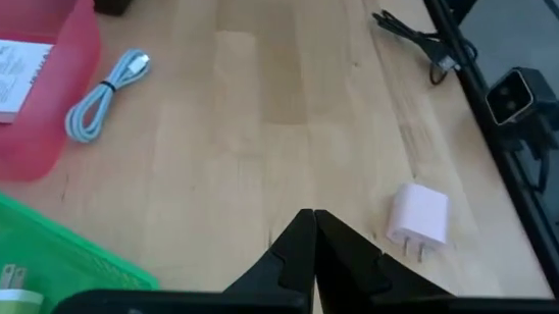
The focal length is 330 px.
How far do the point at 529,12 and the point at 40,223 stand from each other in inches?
102.93

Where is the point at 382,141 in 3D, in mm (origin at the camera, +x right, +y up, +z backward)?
(100, 15, -326)

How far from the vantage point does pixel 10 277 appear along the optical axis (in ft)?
0.66

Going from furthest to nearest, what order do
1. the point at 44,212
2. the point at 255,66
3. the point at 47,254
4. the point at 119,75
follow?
1. the point at 255,66
2. the point at 119,75
3. the point at 44,212
4. the point at 47,254

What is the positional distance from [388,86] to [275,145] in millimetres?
152

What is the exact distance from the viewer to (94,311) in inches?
1.38

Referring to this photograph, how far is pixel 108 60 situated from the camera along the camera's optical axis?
1.101ft

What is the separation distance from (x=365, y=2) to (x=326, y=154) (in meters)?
0.26

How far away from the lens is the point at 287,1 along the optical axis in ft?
1.40

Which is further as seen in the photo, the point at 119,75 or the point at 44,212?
the point at 119,75

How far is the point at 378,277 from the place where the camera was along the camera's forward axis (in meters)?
0.06

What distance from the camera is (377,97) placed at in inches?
14.02

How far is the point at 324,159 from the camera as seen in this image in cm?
30.6

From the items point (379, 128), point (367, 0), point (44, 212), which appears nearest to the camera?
point (44, 212)

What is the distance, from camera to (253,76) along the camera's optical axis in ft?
1.14

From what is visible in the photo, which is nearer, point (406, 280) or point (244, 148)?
point (406, 280)

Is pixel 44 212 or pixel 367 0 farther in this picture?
pixel 367 0

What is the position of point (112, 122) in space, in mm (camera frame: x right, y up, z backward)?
(-152, 31, -297)

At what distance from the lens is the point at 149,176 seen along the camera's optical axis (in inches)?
10.78

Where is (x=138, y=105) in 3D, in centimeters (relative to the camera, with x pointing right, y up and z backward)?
(-13.4, 4.9, -31.0)

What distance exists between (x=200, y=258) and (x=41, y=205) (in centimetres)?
13.2

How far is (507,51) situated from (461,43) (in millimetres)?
1719

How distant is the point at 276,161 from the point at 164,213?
105mm
